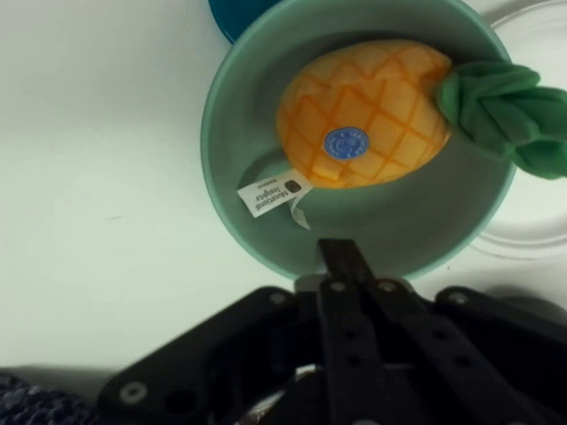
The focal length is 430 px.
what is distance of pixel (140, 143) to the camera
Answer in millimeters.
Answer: around 311 millimeters
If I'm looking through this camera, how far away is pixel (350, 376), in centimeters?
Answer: around 8.4 centimeters
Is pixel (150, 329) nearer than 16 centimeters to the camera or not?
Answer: no
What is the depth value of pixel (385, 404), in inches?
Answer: around 3.0 inches
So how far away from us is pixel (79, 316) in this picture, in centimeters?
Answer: around 35.4 centimeters
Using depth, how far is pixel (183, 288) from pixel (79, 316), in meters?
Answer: around 0.093 meters
